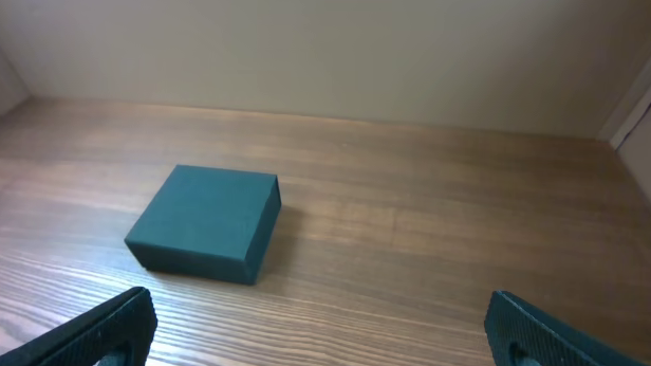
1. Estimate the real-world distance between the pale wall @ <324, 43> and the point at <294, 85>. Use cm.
13.5
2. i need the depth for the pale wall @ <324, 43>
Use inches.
30.1
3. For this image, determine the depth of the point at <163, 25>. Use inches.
31.4
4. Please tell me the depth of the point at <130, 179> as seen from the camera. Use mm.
751
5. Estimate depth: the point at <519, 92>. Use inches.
30.1
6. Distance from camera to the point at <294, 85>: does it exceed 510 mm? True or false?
true
